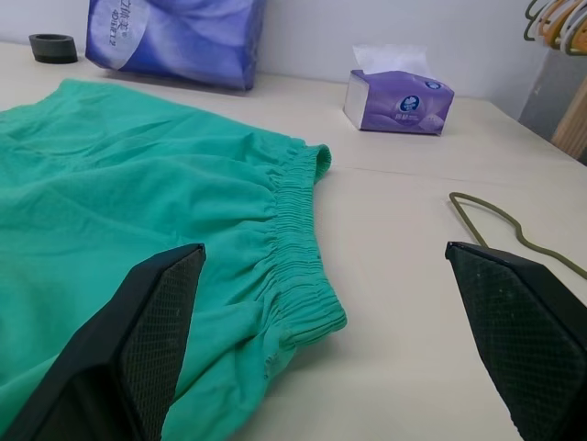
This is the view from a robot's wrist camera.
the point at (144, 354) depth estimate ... 2.5 inches.
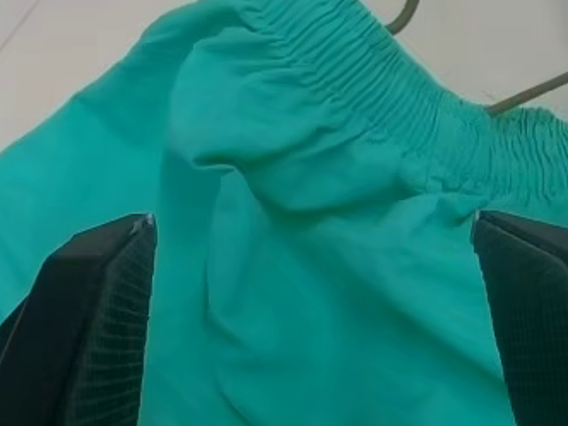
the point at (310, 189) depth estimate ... 7.9 inches.
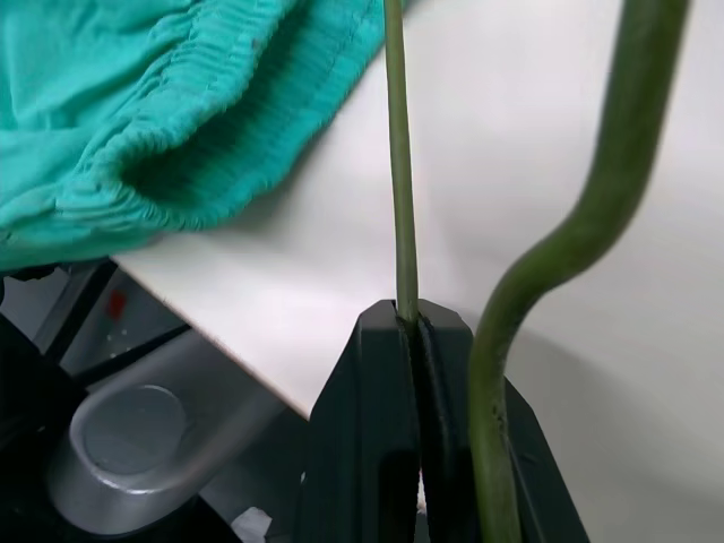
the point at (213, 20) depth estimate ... 4.7 inches.
